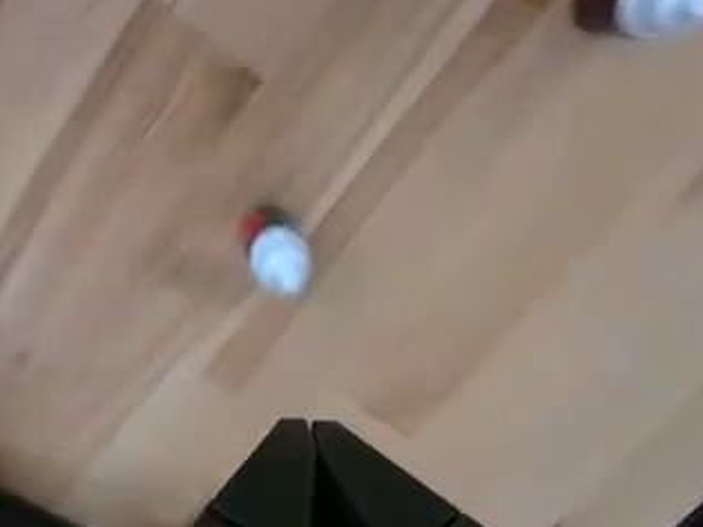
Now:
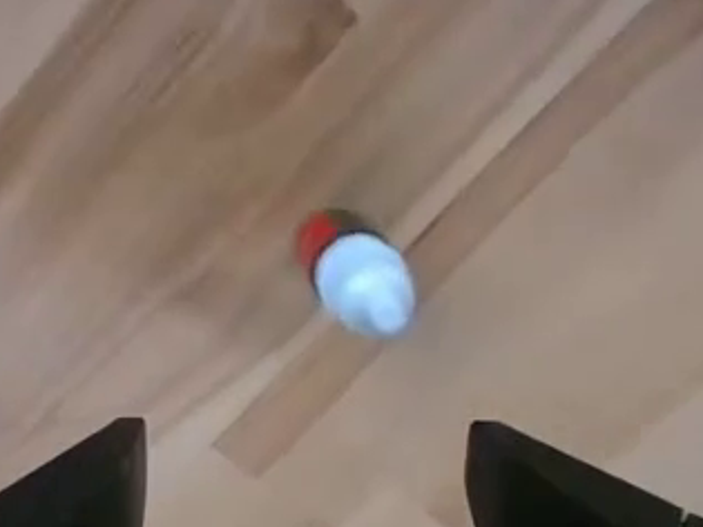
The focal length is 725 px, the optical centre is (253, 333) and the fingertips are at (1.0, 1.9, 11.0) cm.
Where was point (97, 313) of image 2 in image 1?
[111, 294]
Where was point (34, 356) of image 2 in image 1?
[72, 328]
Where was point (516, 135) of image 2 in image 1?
[378, 147]
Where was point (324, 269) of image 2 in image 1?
[254, 253]
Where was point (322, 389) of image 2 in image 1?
[272, 329]
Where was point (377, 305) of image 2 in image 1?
[286, 277]
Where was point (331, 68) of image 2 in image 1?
[247, 115]
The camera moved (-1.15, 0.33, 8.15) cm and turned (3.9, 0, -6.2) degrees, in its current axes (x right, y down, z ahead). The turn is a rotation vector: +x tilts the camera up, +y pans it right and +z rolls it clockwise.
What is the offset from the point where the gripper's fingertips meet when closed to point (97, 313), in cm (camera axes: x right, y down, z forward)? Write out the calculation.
In image 1: (111, 294)
Lens distortion: small
Without the rotation = (111, 294) rotated by (-3.9, 0, 6.2) degrees = (114, 328)
Parallax in x = 114 − 97 = 17 px
Pixels from centre = 114 − 253 = -139 px
Depth = (focal length × move right − pixels from centre × move ahead) ÷ parallax = (725 × (-1.15) − (-139) × 8.15) ÷ 17 = (-833.75 − (-1132.85)) ÷ 17 = 299.1 ÷ 17 = 17.6 cm
Right of the camera = (x − centre x) × depth ÷ focal length = (97 − 253) × 17.6 ÷ 725 = -3.8 cm
Down from the camera = (y − centre y) × depth ÷ focal length = (313 − 333) × 17.6 ÷ 725 = -0.5 cm
Offset = (right, down, depth) − fingertips = (-3.8, -0.5, 17.6) − (1.0, 1.9, 11.0) = (-4.8, -2.4, 6.6) cm
If I closed now, would that point be between the fingertips? no
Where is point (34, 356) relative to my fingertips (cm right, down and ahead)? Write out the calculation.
In image 1: (72, 328)
Lens distortion: small
Without the rotation = (72, 328) rotated by (-3.9, 0, 6.2) degrees = (71, 358)
Parallax in x = 71 − 34 = 37 px
Pixels from centre = 71 − 253 = -182 px
Depth = (focal length × move right − pixels from centre × move ahead) ÷ parallax = (725 × (-1.15) − (-182) × 8.15) ÷ 37 = (-833.75 − (-1483.3)) ÷ 37 = 649.55 ÷ 37 = 17.6 cm
Right of the camera = (x − centre x) × depth ÷ focal length = (34 − 253) × 17.6 ÷ 725 = -5.3 cm
Down from the camera = (y − centre y) × depth ÷ focal length = (356 − 333) × 17.6 ÷ 725 = 0.6 cm
Offset = (right, down, depth) − fingertips = (-5.3, 0.6, 17.6) − (1.0, 1.9, 11.0) = (-6.3, -1.3, 6.6) cm
If I closed now, would that point be between the fingertips? no
